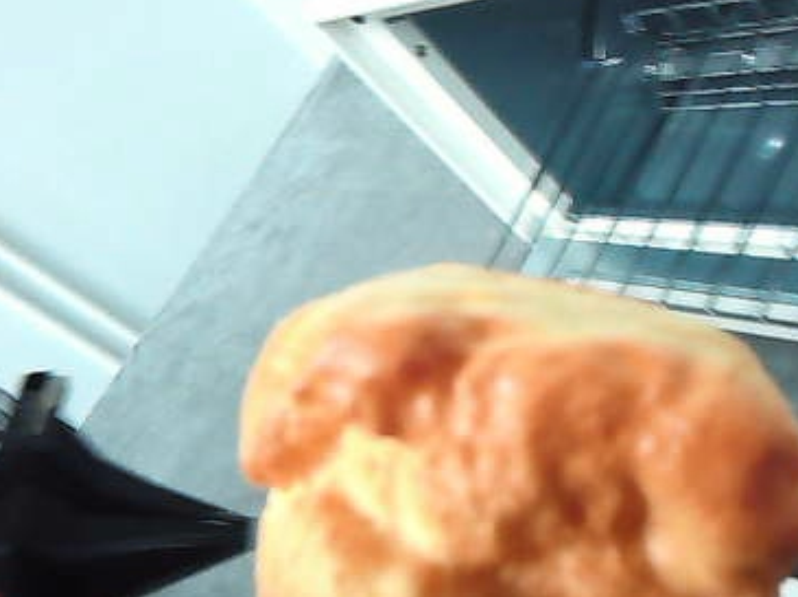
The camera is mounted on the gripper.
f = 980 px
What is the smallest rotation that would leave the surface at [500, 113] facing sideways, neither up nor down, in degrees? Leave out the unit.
1
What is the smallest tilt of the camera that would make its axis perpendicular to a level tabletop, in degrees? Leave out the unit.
59
